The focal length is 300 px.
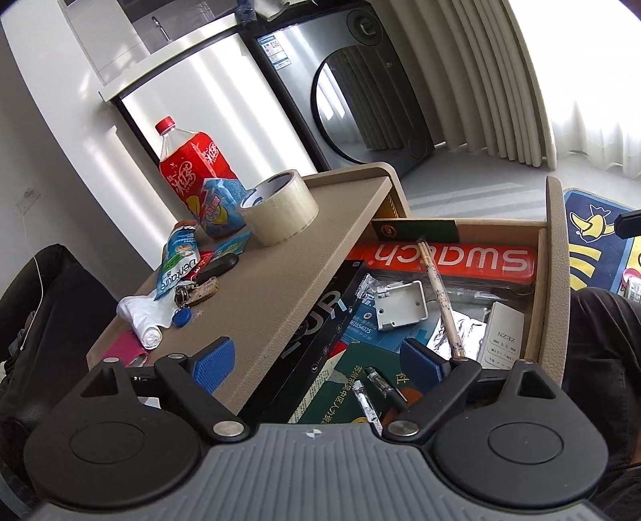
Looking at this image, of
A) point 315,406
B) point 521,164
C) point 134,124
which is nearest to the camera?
point 315,406

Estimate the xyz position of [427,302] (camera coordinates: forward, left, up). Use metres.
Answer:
(0.300, -0.117, -0.037)

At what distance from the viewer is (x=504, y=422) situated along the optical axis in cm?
5.1

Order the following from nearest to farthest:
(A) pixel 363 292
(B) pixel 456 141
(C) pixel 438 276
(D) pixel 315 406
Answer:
(D) pixel 315 406
(C) pixel 438 276
(A) pixel 363 292
(B) pixel 456 141

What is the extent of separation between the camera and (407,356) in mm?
136

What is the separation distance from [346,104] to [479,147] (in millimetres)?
640

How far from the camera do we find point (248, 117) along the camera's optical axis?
3.007 ft

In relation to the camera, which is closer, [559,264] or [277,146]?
[559,264]

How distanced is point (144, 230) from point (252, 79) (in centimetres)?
67.2

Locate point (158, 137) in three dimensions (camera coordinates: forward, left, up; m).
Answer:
(0.805, 0.514, 0.423)

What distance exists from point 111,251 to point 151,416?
166.2 cm

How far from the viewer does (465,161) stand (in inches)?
45.72

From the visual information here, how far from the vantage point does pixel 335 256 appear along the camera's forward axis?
28.6 cm

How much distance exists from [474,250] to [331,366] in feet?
0.685

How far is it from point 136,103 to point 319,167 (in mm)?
719

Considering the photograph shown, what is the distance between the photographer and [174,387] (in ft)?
0.248

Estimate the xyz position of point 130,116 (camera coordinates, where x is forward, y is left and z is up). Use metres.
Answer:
(0.735, 0.599, 0.488)

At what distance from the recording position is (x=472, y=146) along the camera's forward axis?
115.3cm

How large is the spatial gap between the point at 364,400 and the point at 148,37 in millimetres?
1651

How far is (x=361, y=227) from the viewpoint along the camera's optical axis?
31.5 centimetres

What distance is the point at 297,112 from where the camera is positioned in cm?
95.1

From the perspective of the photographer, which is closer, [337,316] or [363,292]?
[337,316]
